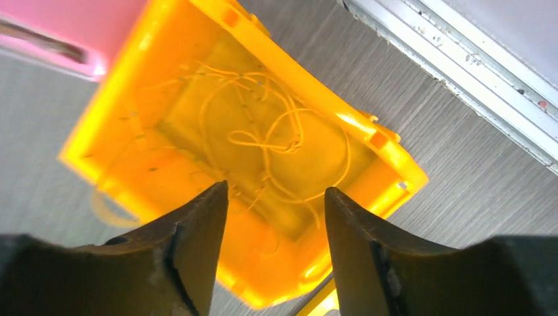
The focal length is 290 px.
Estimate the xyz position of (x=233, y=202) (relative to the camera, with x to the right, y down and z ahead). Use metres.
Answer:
(-0.037, 0.034, 0.226)

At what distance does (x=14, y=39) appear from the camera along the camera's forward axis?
0.491ft

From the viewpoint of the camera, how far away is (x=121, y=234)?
256 millimetres

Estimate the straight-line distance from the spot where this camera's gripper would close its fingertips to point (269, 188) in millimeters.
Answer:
78

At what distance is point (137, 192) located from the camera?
162 millimetres

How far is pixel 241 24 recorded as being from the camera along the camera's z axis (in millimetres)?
127

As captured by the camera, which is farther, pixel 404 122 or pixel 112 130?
pixel 404 122

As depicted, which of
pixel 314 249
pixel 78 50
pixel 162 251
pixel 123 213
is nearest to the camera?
pixel 162 251

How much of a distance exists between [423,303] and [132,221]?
258mm

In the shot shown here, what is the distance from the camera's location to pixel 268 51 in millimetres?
129

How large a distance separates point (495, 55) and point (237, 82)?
0.206 metres

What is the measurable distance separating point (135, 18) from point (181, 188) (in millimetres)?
103

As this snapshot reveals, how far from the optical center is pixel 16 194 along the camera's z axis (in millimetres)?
259

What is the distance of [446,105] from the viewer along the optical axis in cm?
20.0

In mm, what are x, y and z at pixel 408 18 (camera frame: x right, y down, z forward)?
(101, -112, 224)

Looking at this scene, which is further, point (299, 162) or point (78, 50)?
point (299, 162)

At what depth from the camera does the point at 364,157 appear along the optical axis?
212 millimetres

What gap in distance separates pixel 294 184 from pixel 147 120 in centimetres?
11.6

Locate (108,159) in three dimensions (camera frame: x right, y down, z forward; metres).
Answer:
(-0.097, 0.000, 0.159)

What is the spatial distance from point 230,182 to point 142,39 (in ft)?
0.408

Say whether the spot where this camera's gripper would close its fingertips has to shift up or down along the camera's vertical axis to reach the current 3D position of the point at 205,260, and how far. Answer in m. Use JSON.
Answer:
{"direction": "down", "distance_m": 0.017}

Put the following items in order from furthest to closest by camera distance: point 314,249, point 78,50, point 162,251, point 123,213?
point 123,213 → point 314,249 → point 78,50 → point 162,251

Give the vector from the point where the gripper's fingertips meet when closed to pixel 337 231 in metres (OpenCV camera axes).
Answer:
(0.023, 0.009, -0.049)

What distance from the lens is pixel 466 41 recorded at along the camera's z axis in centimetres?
22.5

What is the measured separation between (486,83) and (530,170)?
0.076 meters

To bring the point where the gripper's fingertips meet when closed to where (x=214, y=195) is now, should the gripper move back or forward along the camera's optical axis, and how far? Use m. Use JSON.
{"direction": "back", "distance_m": 0.027}

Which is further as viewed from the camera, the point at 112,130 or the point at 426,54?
the point at 426,54
